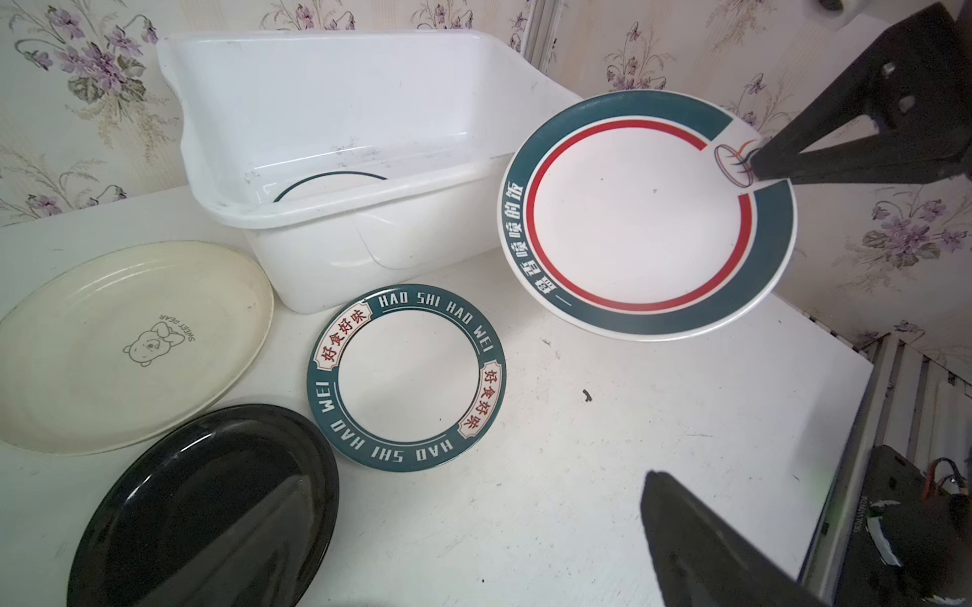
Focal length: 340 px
1. If you ran np.fliplr on the photo, which side would the cream plate at [121, 347] appear on, left or right?
Right.
2. In the picture, is moving to the cream plate at [121, 347] from the centre a move towards or away from the left edge?
Towards.
